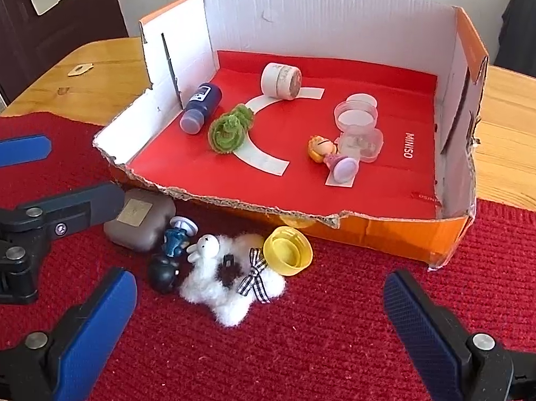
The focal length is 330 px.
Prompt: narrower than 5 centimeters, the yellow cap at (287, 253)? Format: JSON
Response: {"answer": true}

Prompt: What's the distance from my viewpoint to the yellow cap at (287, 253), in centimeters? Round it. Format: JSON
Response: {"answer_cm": 21}

